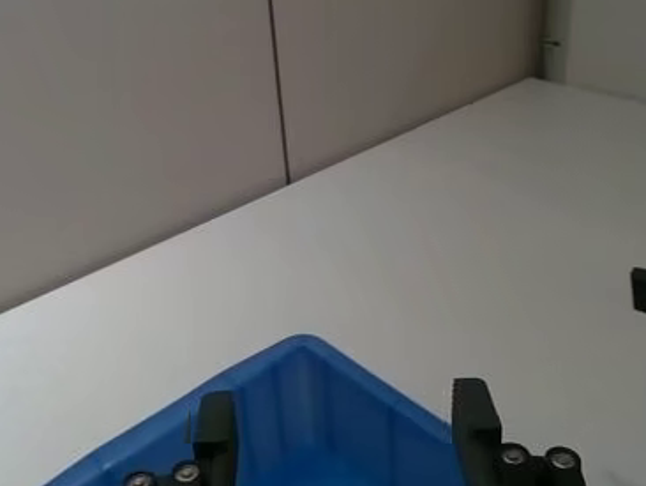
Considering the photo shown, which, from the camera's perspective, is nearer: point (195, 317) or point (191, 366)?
point (191, 366)

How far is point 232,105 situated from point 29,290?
221 mm

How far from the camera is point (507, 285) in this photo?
52.3cm

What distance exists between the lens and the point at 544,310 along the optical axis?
0.50 metres

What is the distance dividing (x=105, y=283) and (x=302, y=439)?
235 mm

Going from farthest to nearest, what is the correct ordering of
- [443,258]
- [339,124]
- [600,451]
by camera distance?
1. [339,124]
2. [443,258]
3. [600,451]

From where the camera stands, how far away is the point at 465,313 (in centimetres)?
49.7

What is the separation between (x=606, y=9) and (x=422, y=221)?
0.40 meters

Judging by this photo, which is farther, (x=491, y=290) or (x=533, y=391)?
(x=491, y=290)

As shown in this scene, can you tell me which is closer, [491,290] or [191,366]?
[191,366]

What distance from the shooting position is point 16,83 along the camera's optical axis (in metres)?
0.45

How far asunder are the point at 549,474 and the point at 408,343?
31.4 cm

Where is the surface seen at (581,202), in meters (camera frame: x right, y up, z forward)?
(0.231, 0.037, 0.625)

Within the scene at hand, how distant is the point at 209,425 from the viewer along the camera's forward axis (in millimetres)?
168

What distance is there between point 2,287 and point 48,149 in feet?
0.35

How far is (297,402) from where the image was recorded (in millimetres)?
379

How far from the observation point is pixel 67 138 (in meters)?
0.49

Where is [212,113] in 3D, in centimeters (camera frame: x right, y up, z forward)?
(-9.3, 10.9, 58.0)

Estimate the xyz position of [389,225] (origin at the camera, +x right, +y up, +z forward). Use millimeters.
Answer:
(57, 16, 609)

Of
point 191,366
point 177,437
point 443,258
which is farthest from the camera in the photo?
point 443,258

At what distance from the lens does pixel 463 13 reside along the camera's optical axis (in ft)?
2.53

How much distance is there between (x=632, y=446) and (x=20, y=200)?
0.42 metres

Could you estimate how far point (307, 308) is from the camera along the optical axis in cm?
51.1
